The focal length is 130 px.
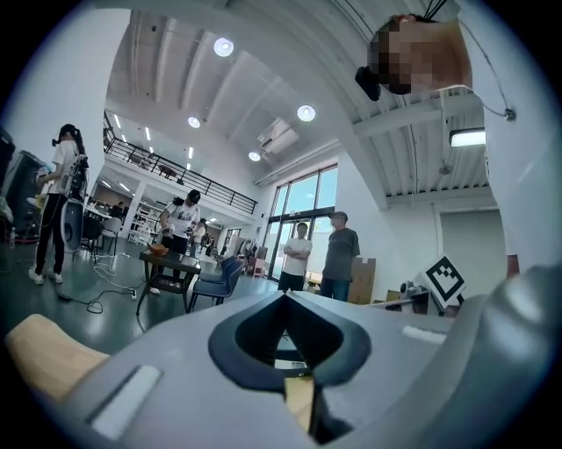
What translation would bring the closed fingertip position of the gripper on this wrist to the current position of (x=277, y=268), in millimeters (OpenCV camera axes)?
(-224, 1534, 4751)

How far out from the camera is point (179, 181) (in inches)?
190.46

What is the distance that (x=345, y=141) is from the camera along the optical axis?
1309 mm

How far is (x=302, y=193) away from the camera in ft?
16.857

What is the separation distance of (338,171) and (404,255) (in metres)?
2.895

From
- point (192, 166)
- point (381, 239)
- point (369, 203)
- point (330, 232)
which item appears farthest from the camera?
point (192, 166)

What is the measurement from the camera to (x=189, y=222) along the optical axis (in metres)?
1.767

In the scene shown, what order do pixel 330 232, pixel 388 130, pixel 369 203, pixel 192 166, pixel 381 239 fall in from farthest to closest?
pixel 192 166
pixel 330 232
pixel 369 203
pixel 381 239
pixel 388 130

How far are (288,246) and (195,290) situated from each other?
139.0 centimetres

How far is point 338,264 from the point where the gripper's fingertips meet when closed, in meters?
1.593

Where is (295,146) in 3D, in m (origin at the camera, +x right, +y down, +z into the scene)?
(0.515, -3.289, 4.893)

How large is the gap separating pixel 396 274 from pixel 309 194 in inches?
147.28

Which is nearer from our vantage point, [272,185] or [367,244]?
[367,244]

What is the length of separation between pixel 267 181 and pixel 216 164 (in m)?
2.655

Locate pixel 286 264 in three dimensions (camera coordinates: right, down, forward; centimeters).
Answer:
(6.0, 58.4, 200.6)

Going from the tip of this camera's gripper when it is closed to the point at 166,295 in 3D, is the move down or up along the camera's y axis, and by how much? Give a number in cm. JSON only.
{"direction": "down", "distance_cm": 95.2}

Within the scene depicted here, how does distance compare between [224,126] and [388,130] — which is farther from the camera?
[224,126]

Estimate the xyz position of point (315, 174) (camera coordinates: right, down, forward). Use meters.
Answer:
(1.265, -2.001, 4.841)

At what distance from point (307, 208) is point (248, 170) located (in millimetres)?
4076

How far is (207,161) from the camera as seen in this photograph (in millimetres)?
5389

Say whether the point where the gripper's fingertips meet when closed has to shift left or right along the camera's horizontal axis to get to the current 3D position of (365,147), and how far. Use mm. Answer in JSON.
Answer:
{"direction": "right", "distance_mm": 1068}

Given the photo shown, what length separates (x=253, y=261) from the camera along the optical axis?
5.007 m

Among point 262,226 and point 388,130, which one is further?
point 262,226

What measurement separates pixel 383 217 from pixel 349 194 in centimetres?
107.7

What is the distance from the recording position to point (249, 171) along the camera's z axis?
6.677 m

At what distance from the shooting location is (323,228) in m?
3.989

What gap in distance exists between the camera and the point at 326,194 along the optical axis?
4219mm
